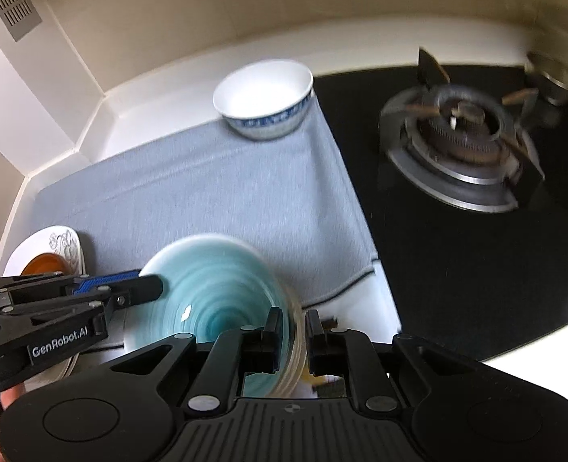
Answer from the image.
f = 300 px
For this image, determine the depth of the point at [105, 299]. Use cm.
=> 14.3 cm
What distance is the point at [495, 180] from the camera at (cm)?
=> 25.4 cm
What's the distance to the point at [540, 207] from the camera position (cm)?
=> 23.9 cm
